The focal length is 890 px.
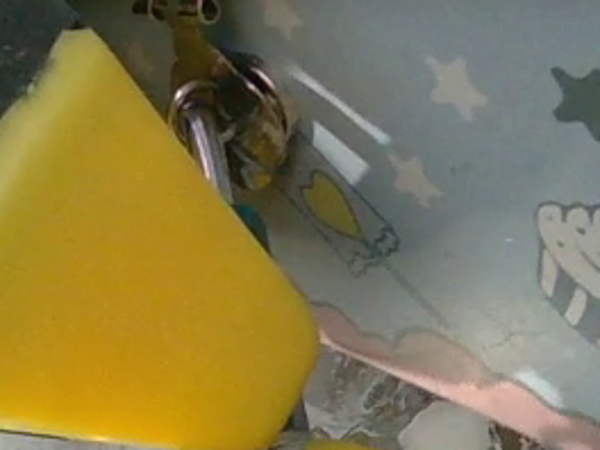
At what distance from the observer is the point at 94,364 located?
0.075 m

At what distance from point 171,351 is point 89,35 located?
0.028 m

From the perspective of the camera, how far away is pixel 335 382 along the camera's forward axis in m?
0.202

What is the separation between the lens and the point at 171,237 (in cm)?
7.7

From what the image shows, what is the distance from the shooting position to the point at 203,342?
0.080 meters

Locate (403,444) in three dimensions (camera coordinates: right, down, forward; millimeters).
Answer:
(21, 44, 184)

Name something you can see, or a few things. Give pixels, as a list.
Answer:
- padlock [251, 217]

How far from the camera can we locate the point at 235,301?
8.2cm

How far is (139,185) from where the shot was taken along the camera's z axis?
75mm

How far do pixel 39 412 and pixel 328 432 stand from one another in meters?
0.129

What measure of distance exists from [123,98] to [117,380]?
24 millimetres

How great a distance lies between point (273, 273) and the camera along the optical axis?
84mm

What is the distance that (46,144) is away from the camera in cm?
7.0

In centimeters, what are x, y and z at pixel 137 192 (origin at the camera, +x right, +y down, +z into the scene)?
(-1.4, -0.3, 7.5)
